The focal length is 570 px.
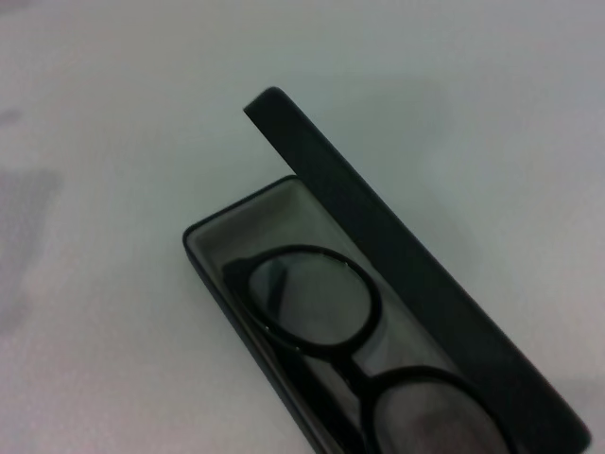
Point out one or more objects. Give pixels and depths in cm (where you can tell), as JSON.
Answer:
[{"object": "case", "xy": [397, 283], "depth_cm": 18.7}, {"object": "glasses", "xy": [312, 303]}]

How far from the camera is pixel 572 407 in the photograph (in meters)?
0.24

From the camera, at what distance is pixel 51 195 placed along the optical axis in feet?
0.92

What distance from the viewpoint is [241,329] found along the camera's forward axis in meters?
0.25

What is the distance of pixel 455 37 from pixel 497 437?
0.24 meters

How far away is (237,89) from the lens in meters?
0.32

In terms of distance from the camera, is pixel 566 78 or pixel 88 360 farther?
pixel 566 78

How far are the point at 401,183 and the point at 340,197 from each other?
10.5 cm

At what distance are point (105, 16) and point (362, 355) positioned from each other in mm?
253

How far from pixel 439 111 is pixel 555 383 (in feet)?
0.51

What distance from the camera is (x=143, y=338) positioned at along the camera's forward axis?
24.4cm

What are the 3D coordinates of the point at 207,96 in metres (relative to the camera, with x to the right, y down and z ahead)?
(-0.056, -0.073, 0.317)

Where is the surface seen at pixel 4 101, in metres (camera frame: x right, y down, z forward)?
(-0.162, -0.068, 0.308)

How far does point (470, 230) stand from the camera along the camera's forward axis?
28.2cm

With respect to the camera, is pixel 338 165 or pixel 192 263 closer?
pixel 338 165

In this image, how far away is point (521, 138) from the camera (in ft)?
1.03

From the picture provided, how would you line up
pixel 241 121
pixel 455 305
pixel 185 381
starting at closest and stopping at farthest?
pixel 455 305 → pixel 185 381 → pixel 241 121

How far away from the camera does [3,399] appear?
0.749 ft
